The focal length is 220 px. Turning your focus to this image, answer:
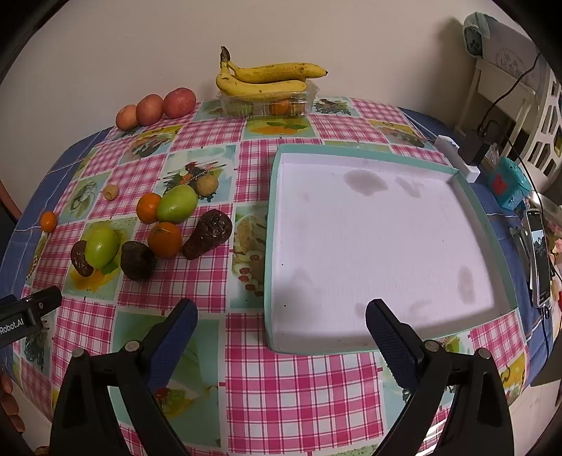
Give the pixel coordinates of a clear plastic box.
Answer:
(267,104)

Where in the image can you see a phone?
[539,256]

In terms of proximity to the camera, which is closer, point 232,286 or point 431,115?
point 232,286

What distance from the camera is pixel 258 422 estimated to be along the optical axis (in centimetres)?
12.0

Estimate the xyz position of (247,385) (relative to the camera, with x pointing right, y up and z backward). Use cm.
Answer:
(-2.5, -11.2, -13.8)

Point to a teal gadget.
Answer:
(509,186)

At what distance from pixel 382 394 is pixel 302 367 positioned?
0.242 ft

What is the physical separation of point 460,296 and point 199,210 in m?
0.312

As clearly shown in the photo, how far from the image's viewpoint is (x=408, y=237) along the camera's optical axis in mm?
208

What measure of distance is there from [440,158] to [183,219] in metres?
0.433

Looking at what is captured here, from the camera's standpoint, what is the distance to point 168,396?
4.99 inches

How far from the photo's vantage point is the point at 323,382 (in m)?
0.139

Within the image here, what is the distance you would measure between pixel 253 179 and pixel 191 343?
200 mm

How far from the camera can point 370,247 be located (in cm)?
20.3

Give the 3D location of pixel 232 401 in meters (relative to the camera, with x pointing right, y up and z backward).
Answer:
(-0.037, -0.125, -0.130)

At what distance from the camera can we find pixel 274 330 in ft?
0.534

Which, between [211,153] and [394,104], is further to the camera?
[394,104]

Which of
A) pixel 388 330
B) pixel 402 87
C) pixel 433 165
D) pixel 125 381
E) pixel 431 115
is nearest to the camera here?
pixel 125 381

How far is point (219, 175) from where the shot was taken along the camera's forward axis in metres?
0.268

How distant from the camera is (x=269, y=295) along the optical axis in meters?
0.159
